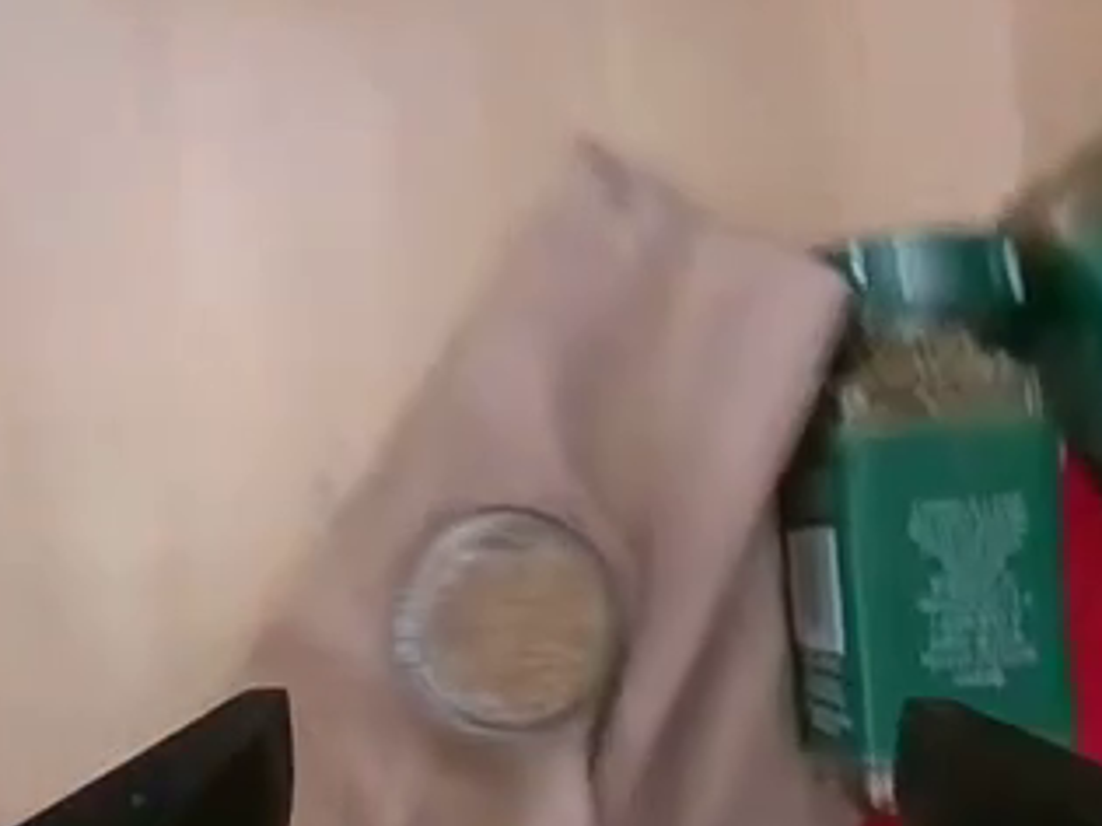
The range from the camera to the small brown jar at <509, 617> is 22.8 cm.
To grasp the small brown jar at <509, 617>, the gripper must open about 4.4 cm.
